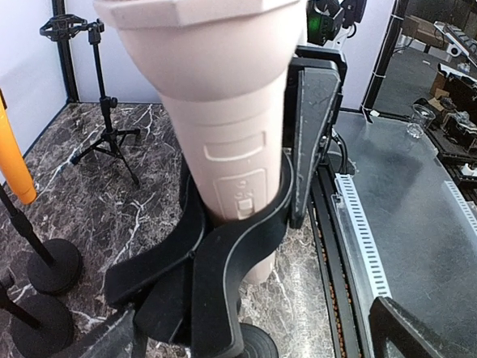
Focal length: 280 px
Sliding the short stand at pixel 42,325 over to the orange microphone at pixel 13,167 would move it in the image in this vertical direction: up.
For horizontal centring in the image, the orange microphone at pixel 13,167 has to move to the right.
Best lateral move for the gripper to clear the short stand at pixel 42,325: right.
